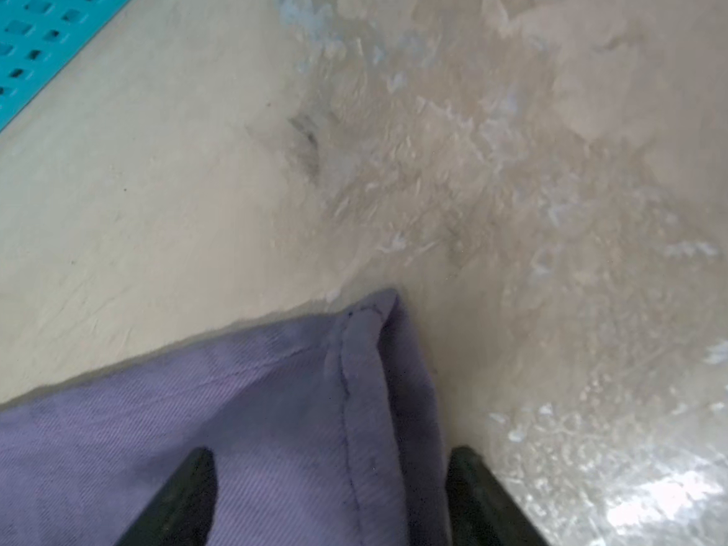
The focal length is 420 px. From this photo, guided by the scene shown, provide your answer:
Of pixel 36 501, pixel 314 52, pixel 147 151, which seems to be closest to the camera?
pixel 314 52

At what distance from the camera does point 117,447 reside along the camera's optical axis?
0.536 ft

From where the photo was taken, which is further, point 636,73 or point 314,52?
point 314,52

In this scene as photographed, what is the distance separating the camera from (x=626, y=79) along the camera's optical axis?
11.1 centimetres

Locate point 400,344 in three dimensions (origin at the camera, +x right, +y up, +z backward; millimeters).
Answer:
(10, -20, -132)

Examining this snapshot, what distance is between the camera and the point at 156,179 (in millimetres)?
153

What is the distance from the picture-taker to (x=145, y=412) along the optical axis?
15.7cm

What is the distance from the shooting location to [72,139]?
16.2cm

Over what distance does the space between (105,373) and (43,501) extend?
0.062 m

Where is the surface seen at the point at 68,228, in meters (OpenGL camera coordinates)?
(-0.126, 0.018, -0.168)

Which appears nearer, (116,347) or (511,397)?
(511,397)

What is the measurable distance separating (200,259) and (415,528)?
0.349 feet

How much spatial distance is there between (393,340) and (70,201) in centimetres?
14.5

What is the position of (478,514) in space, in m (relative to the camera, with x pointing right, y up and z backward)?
(0.020, -0.041, -0.082)

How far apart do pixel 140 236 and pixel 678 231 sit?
173 millimetres

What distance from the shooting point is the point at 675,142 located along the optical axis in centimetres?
11.0

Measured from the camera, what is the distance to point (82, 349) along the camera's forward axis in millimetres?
171

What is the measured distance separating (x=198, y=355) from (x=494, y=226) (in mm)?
109

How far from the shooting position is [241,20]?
0.137 meters

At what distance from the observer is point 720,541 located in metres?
0.118

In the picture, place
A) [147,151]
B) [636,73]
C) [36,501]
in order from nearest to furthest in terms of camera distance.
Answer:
1. [636,73]
2. [147,151]
3. [36,501]

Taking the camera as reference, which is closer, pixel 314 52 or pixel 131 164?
pixel 314 52

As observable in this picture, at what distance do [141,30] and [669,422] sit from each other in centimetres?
20.7
